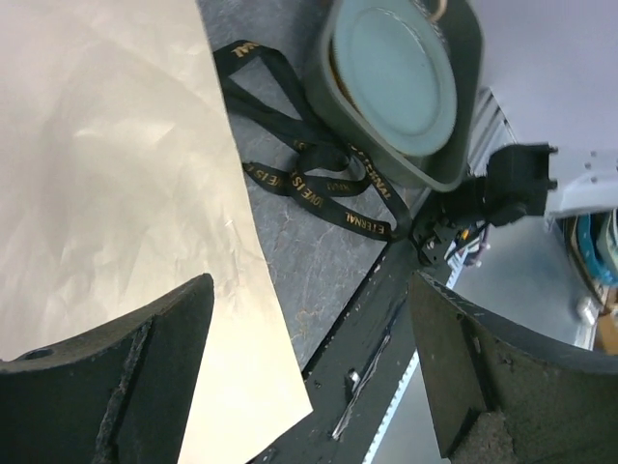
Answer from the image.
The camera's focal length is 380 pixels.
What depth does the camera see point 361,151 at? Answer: About 43.1 centimeters
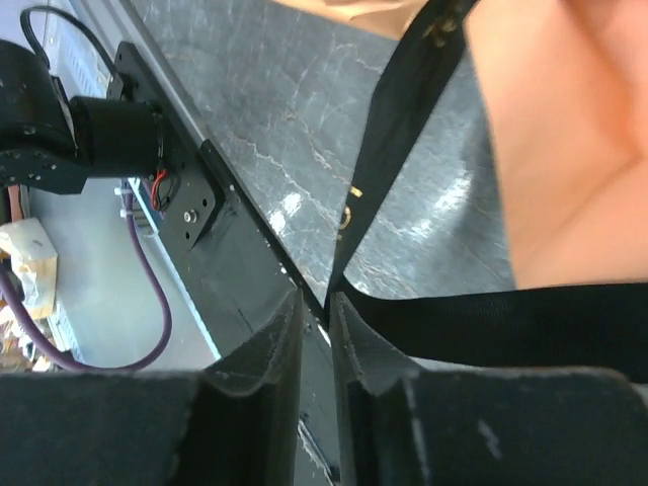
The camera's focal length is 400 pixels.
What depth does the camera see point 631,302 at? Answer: About 14.1 centimeters
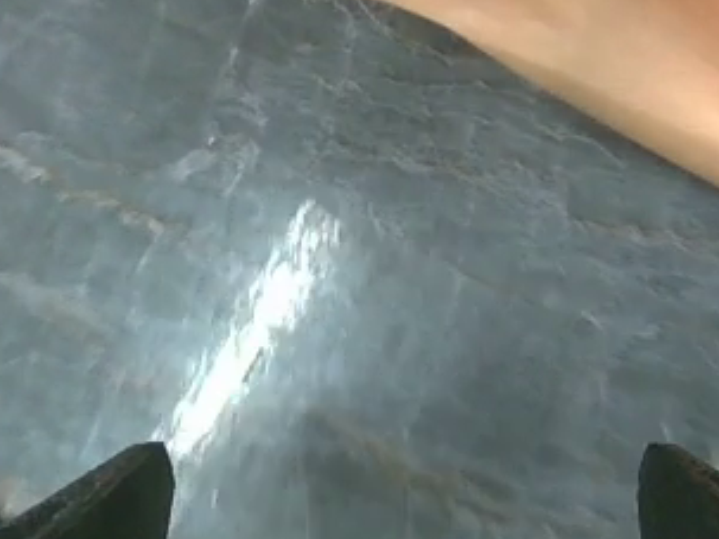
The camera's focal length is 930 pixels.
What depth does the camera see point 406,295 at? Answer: About 18.7 centimeters
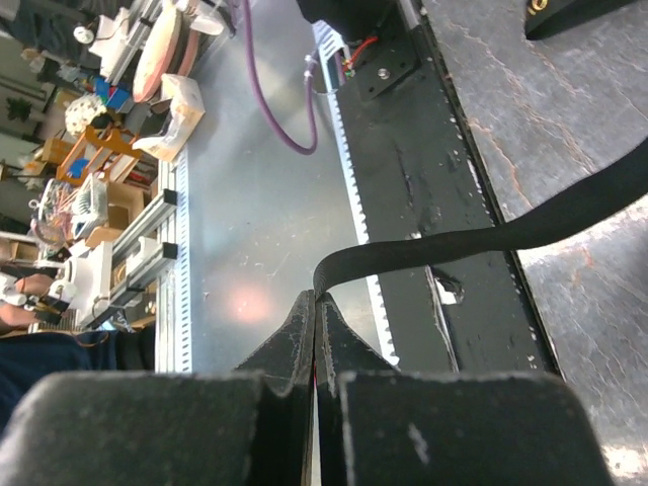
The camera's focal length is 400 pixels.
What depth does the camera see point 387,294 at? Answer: About 35.9 centimeters
